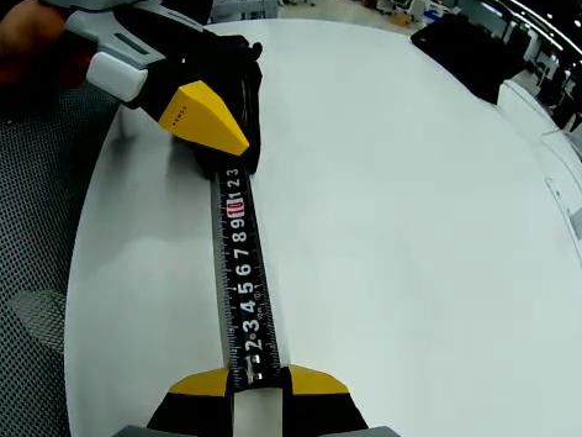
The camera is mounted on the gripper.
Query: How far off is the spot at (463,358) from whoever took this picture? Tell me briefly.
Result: In this image, the depth of the spot at (463,358) is roughly 4.9 inches.
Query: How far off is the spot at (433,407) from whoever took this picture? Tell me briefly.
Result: In this image, the depth of the spot at (433,407) is roughly 4.3 inches.
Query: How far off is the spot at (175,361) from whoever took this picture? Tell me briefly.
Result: In this image, the depth of the spot at (175,361) is roughly 4.5 inches.
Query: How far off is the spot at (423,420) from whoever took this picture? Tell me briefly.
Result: In this image, the depth of the spot at (423,420) is roughly 4.1 inches.
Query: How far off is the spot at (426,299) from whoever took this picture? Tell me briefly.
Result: In this image, the depth of the spot at (426,299) is roughly 5.6 inches.
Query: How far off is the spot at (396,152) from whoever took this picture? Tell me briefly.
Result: In this image, the depth of the spot at (396,152) is roughly 7.9 inches.
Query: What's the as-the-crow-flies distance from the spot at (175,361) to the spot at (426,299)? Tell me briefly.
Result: As the crow flies, the spot at (175,361) to the spot at (426,299) is 5.9 inches.
